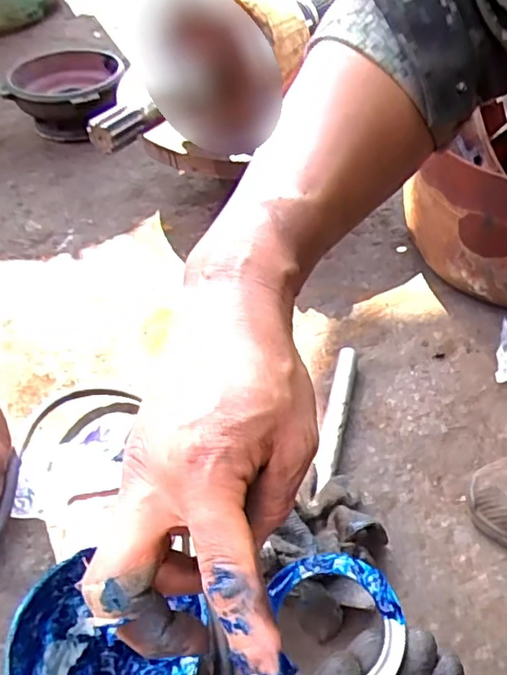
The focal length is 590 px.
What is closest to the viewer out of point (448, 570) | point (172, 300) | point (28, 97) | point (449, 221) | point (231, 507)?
point (231, 507)

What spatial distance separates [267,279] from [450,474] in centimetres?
35.6

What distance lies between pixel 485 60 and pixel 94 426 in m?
0.446

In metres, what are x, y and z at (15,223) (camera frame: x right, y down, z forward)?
(-0.321, -0.152, 0.863)

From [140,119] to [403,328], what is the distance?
1.155 feet

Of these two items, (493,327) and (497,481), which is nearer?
(497,481)

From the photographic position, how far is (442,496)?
1.720 ft

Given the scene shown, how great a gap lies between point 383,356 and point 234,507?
1.466ft

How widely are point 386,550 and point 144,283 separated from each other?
432 millimetres

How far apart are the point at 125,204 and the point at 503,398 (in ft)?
1.893

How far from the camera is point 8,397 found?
0.644 meters

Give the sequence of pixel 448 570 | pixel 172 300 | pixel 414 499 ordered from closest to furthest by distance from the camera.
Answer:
pixel 448 570 → pixel 414 499 → pixel 172 300

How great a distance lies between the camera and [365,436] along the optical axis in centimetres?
57.3

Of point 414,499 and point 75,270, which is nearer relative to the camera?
point 414,499

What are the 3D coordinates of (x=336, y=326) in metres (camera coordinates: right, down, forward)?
(0.097, -0.011, 0.686)

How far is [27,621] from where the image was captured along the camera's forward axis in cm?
38.6

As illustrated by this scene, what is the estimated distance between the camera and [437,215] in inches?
25.35

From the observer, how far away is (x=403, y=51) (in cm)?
30.0

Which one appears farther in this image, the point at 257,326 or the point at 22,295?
the point at 22,295

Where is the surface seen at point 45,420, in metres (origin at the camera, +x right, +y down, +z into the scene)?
(-0.204, 0.084, 0.605)

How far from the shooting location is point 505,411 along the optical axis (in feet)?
1.907

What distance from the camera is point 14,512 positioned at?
52.9 centimetres

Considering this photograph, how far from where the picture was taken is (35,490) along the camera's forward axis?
21.68 inches
